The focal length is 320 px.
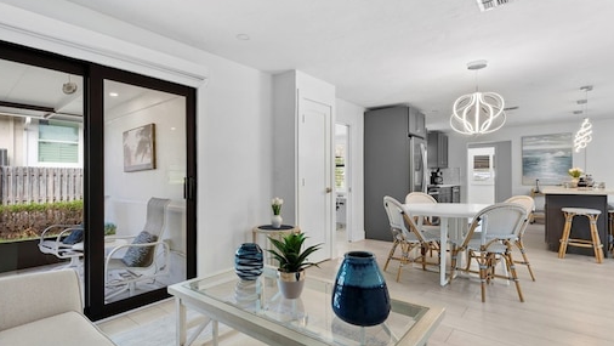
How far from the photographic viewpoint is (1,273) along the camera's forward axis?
201 cm

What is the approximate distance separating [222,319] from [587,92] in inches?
248

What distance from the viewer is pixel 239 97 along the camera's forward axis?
3527mm

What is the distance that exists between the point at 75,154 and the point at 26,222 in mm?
593

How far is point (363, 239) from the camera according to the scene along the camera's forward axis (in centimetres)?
585

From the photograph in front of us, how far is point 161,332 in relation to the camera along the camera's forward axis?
215 centimetres

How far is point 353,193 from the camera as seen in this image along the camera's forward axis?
5767mm

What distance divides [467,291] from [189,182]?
285cm

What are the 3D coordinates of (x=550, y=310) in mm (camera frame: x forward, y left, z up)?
(2772, -1948, -1114)

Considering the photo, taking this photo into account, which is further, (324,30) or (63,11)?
(324,30)

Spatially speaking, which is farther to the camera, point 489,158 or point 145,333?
point 489,158

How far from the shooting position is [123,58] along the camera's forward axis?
2425mm

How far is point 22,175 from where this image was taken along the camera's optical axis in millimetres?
2091

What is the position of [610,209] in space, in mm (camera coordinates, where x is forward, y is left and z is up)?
(5016, -4298, -530)

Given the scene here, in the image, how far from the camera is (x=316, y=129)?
13.7 feet

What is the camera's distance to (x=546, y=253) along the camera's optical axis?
4.94 metres

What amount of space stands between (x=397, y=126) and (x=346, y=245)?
2.26 metres

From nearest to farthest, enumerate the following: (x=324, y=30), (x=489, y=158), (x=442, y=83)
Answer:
(x=324, y=30) → (x=442, y=83) → (x=489, y=158)

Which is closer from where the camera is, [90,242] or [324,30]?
[90,242]

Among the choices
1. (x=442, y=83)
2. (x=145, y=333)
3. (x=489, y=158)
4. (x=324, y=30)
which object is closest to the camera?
(x=145, y=333)

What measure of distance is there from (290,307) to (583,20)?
320 centimetres

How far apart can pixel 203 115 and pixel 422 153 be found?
4.67 m

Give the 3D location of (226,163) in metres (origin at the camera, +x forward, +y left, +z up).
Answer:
(3.33, 0.87, 0.10)
